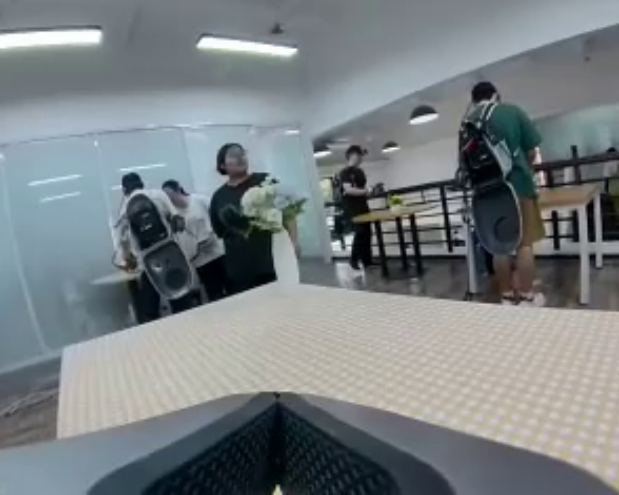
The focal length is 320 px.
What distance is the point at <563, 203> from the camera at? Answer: 1.78 metres
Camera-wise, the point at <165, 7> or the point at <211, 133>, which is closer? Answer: the point at <165, 7>
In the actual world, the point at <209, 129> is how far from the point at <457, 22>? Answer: 3.24 metres
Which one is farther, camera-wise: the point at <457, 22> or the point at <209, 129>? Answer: the point at <209, 129>
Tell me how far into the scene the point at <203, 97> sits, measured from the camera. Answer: 3.79 metres
